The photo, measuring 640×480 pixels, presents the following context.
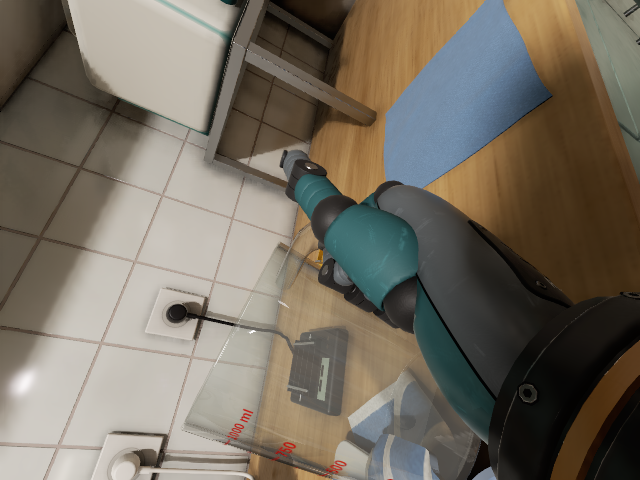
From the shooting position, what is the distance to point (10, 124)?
559 mm

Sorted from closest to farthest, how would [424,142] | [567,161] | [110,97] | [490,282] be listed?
1. [490,282]
2. [567,161]
3. [424,142]
4. [110,97]

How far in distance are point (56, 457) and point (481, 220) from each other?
66.3cm

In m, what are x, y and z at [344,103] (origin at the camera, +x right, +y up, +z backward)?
(0.040, 0.224, -0.500)

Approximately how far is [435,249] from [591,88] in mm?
228

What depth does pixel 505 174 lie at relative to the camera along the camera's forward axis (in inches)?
10.09

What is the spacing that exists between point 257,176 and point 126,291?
0.363 m

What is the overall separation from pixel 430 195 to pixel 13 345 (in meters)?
0.651

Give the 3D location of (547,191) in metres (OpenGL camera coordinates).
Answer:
(0.165, 0.035, -0.220)

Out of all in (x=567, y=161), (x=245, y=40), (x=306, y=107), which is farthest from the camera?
(x=306, y=107)

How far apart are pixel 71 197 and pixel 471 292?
27.84 inches

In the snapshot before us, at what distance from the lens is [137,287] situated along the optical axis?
1.873ft

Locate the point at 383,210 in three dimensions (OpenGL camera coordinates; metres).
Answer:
(0.024, 0.011, -0.116)

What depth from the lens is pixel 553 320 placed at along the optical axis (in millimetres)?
65

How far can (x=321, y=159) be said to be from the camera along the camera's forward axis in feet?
2.422

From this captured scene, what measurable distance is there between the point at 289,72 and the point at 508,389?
0.499m

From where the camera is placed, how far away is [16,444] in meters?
0.442

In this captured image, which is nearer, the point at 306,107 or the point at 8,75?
the point at 8,75

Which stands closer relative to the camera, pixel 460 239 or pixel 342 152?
pixel 460 239

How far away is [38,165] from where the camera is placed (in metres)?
0.559

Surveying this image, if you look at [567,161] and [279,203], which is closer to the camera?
[567,161]

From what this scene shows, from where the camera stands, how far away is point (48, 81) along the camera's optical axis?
61.1 centimetres

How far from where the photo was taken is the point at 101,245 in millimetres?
565
